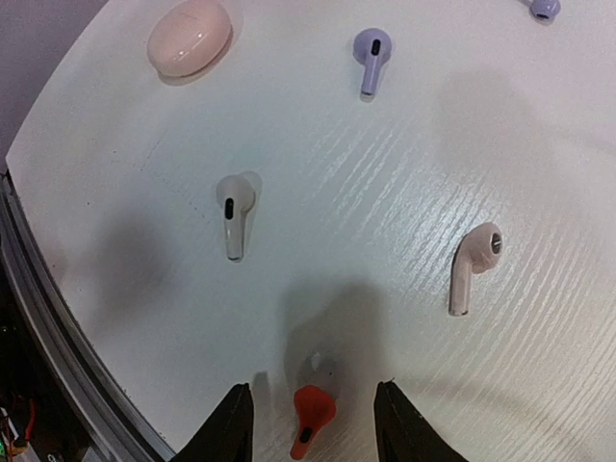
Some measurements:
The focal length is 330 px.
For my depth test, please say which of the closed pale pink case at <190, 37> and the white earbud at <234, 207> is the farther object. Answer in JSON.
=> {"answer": "closed pale pink case"}
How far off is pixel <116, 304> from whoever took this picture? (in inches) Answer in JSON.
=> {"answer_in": 5.6}
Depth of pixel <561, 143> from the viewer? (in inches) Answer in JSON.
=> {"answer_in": 4.0}
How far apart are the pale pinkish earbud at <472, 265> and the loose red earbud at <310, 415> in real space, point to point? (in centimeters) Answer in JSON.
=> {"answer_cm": 7.7}
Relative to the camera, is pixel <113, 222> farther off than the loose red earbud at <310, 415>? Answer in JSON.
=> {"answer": true}
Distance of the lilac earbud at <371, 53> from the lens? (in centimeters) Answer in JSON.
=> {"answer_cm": 11.6}
